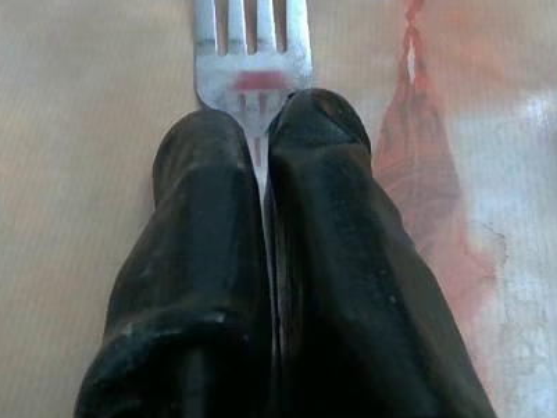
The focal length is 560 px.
Let me check the distance from the surface at [277, 47] to the silver fork at [265, 6]. Round it. About 0.01m.
Quick one: depth of the silver fork at [265, 6]? Round it. 0.12m, roughly.
What's the distance to the surface at [85, 145] from the camera position? Round it. Close to 0.11m.
Please tell me the depth of the surface at [478, 185] as seen from the camera. Round it. Close to 0.10m.
Depth estimate for the surface at [261, 89], please. Round it. It's 0.11m away.
I need to know if the surface at [277, 47] is closer than 0.21m to the camera. (Y/N) Y
